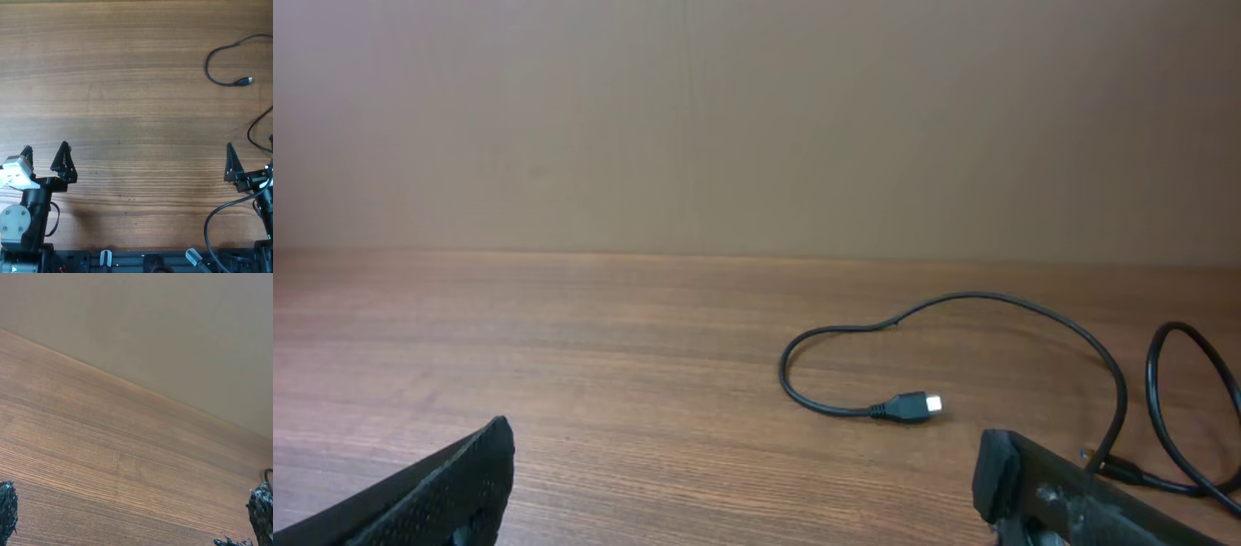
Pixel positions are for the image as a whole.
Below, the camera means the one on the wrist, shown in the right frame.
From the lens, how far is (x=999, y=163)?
0.540 meters

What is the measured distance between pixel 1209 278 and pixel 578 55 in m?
0.740

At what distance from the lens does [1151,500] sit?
0.934ft

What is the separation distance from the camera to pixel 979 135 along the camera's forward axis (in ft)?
1.747

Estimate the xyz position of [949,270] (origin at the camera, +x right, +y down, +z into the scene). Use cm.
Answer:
(22.9, -0.1, 56.8)

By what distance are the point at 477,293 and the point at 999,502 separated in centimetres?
63.8

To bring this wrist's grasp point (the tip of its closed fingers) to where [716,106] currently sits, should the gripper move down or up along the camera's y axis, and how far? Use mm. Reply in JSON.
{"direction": "up", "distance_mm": 228}

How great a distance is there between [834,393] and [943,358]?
4.17 inches

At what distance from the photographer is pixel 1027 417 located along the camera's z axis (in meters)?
0.351

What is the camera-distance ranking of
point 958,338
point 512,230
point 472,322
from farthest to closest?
point 512,230
point 472,322
point 958,338

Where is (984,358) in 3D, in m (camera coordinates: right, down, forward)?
(0.198, 0.074, 0.416)

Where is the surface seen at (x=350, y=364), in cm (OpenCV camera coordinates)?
(-39.2, 9.1, 47.4)

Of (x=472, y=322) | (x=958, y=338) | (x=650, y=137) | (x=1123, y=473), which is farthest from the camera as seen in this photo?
(x=650, y=137)

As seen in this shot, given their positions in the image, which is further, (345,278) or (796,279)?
(345,278)

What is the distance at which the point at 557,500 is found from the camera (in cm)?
31.3

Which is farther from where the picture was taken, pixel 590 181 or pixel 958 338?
pixel 590 181

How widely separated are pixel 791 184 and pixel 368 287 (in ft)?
1.870

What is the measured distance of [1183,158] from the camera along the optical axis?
502mm

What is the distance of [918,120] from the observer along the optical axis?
0.538 metres

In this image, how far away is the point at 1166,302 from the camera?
18.70 inches

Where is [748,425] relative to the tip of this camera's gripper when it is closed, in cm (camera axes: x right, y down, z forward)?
(-0.2, 7.9, 26.9)

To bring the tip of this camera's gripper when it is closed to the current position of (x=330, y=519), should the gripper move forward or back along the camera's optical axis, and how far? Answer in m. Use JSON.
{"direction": "back", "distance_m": 0.035}

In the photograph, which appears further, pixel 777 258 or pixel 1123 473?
pixel 777 258

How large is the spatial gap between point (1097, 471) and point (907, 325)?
0.636 ft

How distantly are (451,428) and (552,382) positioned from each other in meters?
0.081

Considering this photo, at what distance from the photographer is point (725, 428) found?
1.188ft

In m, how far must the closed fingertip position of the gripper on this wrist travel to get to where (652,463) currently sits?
0.269
